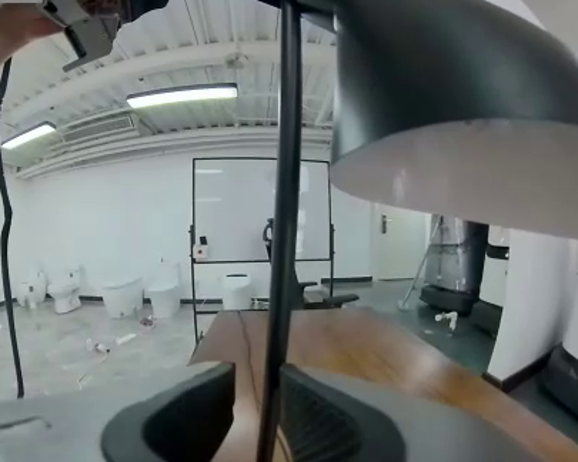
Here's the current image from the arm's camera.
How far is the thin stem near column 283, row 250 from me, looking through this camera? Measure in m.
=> ~0.098 m
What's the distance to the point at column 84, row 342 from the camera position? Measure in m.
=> ~1.419 m
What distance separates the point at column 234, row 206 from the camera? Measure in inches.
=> ~69.7 in
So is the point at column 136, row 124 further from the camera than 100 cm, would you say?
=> Yes
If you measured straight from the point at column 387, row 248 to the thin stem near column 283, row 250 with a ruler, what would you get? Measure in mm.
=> ~3917 mm
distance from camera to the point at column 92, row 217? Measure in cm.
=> ~269.3 cm
